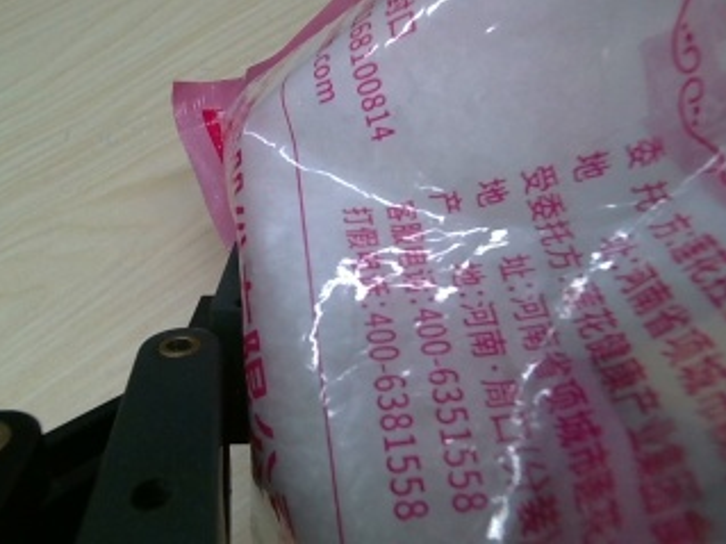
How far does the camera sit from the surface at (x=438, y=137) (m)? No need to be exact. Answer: approx. 0.08 m
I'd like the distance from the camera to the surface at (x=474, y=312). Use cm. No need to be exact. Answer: approx. 8 cm
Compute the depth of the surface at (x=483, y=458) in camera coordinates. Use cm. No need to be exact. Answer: approx. 7 cm
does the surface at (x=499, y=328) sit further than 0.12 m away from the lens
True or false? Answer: false
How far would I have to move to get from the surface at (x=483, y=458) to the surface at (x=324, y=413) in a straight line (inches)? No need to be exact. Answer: approx. 1 in
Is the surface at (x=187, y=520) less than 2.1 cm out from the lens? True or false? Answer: false
